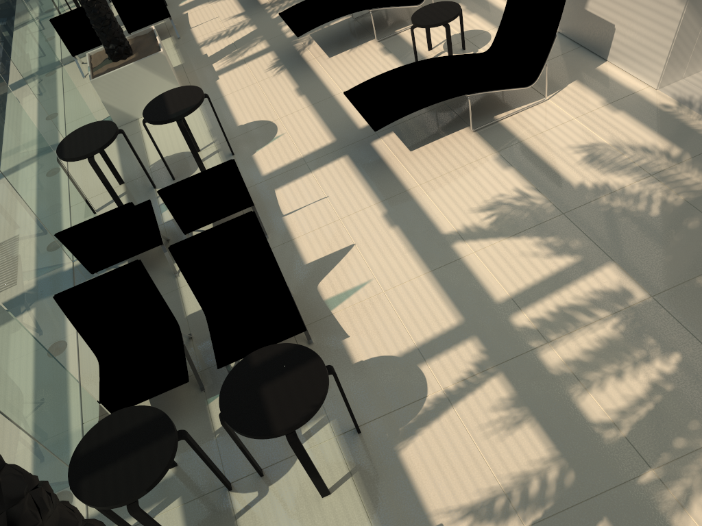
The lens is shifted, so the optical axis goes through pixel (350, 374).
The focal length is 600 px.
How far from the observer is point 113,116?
7.88 m

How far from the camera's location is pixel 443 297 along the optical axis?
15.5 feet

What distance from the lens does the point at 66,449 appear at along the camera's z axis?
4.18 meters

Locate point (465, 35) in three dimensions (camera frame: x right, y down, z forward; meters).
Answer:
(1.40, -4.12, 7.26)

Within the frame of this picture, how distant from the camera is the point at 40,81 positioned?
750cm

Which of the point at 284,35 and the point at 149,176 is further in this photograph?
the point at 284,35

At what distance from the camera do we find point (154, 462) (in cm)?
343

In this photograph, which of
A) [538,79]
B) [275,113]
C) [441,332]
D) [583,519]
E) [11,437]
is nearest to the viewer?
[583,519]

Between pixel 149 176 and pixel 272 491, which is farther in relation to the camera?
pixel 149 176

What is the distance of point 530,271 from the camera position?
4680mm

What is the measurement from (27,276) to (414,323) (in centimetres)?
326

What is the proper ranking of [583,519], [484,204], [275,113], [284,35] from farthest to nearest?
[284,35] > [275,113] > [484,204] > [583,519]

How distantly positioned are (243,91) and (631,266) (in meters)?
5.60

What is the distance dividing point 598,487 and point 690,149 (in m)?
3.35

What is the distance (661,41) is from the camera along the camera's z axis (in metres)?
5.50

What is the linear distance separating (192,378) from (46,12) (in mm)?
8052

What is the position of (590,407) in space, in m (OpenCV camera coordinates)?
(1.54, 0.21, 3.85)

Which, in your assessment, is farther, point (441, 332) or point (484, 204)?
point (484, 204)

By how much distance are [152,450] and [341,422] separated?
4.36 feet

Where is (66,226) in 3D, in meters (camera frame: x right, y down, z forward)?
(-2.85, -1.48, 5.99)

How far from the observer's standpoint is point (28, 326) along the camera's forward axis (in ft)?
15.2

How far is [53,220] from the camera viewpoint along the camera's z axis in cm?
590

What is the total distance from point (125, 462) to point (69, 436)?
2.90ft
